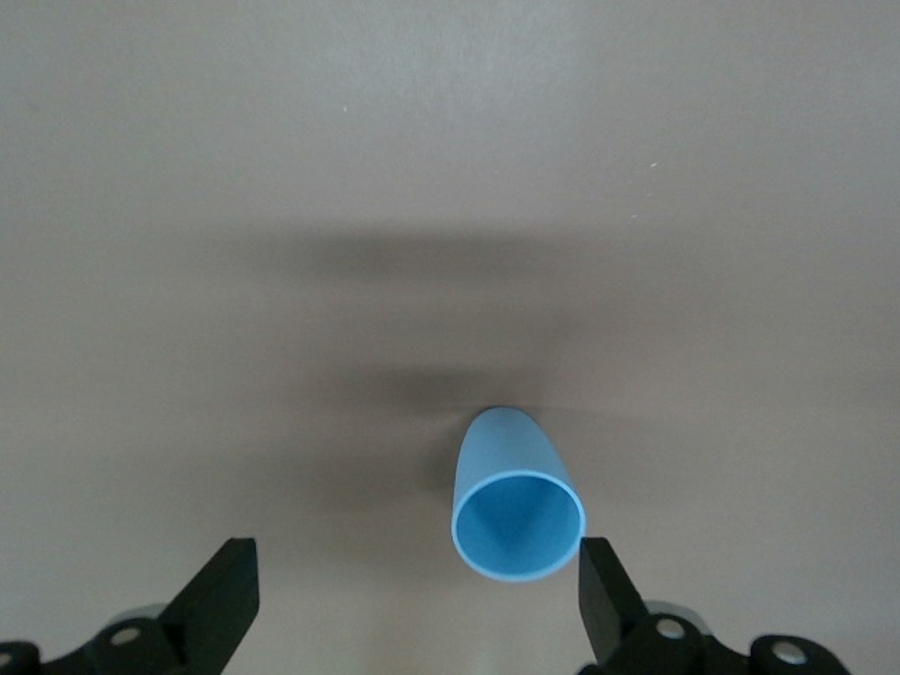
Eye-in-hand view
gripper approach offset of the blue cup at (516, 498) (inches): 8.9
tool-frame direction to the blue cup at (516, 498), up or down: down
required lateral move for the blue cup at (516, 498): right
